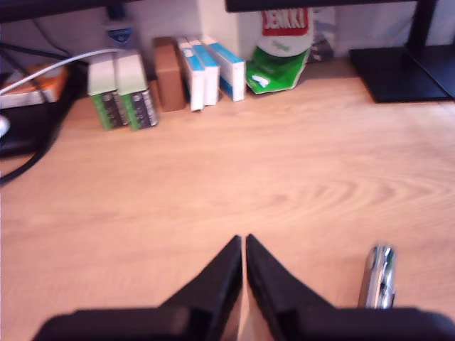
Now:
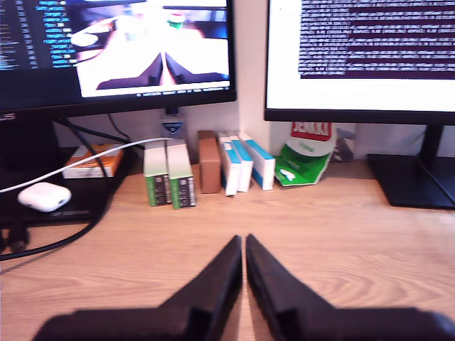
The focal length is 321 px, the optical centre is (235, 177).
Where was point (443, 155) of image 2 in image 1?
[434, 44]
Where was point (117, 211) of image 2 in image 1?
[66, 139]
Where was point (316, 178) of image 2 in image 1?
[293, 82]
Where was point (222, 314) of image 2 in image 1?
on the gripper
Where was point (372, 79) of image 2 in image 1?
out of view
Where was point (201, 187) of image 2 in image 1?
[162, 105]
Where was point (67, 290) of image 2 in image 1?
[12, 231]
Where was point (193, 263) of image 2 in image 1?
[156, 187]
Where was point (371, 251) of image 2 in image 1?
[355, 153]
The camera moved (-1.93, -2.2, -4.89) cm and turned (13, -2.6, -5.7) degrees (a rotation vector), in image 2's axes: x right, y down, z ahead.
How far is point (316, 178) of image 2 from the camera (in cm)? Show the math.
Same point in image 1: (293, 82)
Lens distortion: small
With the camera's turn undone = (293, 82) rotated by (-13, 2.6, 5.7) degrees = (311, 163)
Shift in y = 163 - 178 = -15 px
Pixels from centre = 163 - 177 = -14 px
Depth = (focal length * move down - pixels from centre * move ahead) / shift = (321 * (-2.2) - (-14) * (-4.89)) / (-15) = (-706.2 - 68.46) / (-15) = -774.66 / (-15) = 51.6 cm
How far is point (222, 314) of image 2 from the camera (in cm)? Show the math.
Same point in image 1: it moves with the camera, so can't triangulate
Depth by eye ~ 8.3 cm
